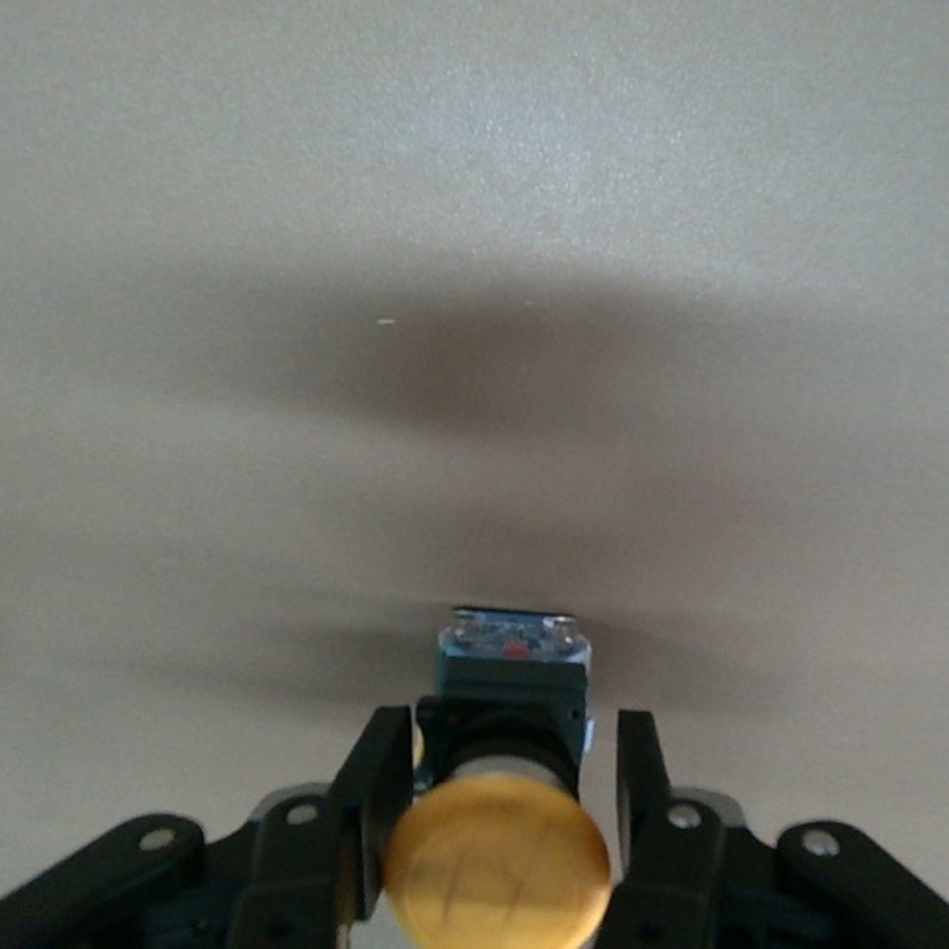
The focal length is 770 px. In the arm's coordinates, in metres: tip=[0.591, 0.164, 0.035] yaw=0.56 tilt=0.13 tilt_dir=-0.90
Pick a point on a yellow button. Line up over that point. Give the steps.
Yellow button: at (495, 864)
Where the gripper would land: (518, 756)
Gap right in the image ~ -0.001 m
Gap up in the image ~ 0.009 m (as if seen from straight overhead; perspective puts the point's pixel below the landing spot)
Image right, in the arm's axes = (cos(yaw), sin(yaw)) = (cos(0.56), sin(0.56)) = (0.847, 0.531)
Image up, in the arm's axes = (-sin(yaw), cos(yaw)) = (-0.531, 0.847)
Move = gap right * image right + gap up * image up = -0.001 * (0.847, 0.531) + 0.009 * (-0.531, 0.847) = (-0.006, 0.007) m
Goal = tip + move = (0.591, 0.164) + (-0.006, 0.007) = (0.585, 0.171) m
Length of the move = sqrt((-0.006)**2 + 0.007**2) = 0.009 m
Lined up before the move (within 0.02 m)? 0.009 < 0.02, so yes
